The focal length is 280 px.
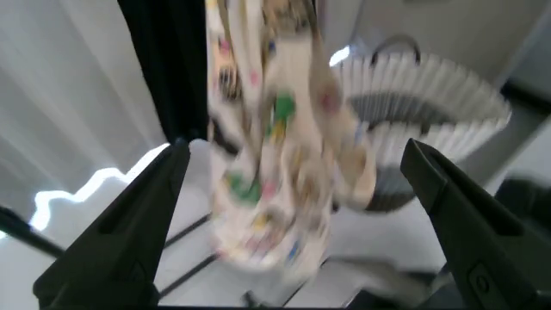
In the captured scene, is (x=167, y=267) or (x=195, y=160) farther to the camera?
(x=195, y=160)

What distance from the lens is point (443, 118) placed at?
90.7 centimetres

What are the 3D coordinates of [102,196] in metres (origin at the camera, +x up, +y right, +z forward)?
(-0.159, -0.654, 1.082)

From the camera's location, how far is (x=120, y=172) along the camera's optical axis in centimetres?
110.1

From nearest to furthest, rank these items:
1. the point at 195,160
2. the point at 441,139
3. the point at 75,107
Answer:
the point at 441,139
the point at 75,107
the point at 195,160

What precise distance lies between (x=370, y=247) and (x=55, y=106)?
109.7 centimetres

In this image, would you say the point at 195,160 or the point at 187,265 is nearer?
the point at 187,265

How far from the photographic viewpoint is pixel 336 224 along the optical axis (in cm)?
102.9

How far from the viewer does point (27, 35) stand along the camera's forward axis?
0.699 m

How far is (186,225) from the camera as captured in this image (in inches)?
40.15

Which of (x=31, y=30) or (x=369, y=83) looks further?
(x=369, y=83)

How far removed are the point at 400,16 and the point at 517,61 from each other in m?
0.559

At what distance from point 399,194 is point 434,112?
0.299 m

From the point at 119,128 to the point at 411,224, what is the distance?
3.609 feet

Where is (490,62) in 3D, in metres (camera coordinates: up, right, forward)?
(0.413, 0.971, 1.221)

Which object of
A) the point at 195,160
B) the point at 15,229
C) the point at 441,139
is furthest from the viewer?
the point at 195,160

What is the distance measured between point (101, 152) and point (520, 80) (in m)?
1.839

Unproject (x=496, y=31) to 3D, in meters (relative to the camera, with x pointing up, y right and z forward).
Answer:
(0.522, 0.947, 1.159)

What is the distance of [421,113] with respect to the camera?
38.05 inches

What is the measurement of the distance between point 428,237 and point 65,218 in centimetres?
131.2

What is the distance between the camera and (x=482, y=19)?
117.6cm

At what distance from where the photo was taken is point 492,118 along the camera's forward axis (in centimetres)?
75.3

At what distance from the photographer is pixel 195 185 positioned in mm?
1119
